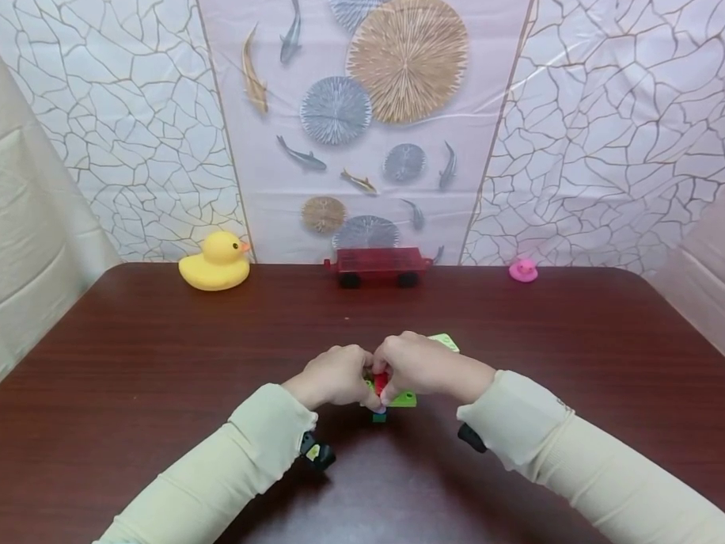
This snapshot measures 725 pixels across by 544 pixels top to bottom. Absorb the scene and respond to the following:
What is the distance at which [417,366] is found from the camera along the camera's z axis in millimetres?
357

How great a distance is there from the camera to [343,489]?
0.40 m

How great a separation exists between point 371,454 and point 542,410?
0.21 meters

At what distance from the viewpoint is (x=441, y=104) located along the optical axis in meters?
0.53

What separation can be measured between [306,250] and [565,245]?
1.543ft

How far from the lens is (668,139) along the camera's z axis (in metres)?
0.54

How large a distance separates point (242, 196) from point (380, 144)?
0.25 metres

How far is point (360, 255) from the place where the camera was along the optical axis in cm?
70.2

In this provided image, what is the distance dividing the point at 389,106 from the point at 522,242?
364 millimetres

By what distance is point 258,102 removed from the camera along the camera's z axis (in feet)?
1.73

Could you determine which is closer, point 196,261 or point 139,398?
point 139,398

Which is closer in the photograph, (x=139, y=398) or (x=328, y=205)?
(x=139, y=398)

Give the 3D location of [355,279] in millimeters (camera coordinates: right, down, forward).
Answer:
(-14, 14, 673)

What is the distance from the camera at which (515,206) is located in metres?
0.65

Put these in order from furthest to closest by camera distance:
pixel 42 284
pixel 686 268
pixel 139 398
pixel 686 268 > pixel 42 284 > pixel 139 398

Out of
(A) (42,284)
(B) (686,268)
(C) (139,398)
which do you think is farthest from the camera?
(B) (686,268)

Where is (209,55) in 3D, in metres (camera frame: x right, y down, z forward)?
(-0.201, -0.316, 0.491)

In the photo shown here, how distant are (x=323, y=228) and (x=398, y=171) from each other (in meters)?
0.17

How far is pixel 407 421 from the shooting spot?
468 millimetres

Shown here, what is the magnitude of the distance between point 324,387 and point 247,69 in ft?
1.49

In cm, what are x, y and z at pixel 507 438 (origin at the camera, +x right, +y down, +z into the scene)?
(11.4, 14.7, 31.2)

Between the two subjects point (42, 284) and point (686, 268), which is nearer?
point (42, 284)

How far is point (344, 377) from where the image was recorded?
0.38 meters
